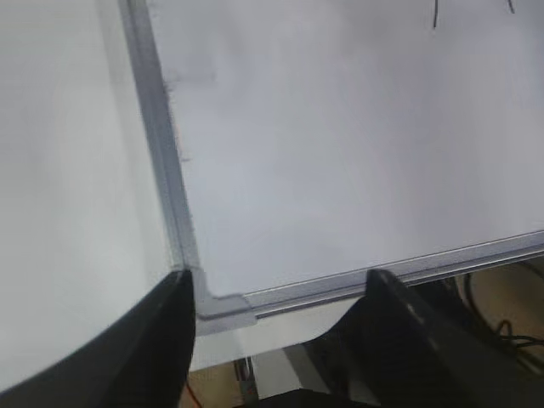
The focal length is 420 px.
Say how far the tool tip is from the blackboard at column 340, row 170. Something like 18 cm.
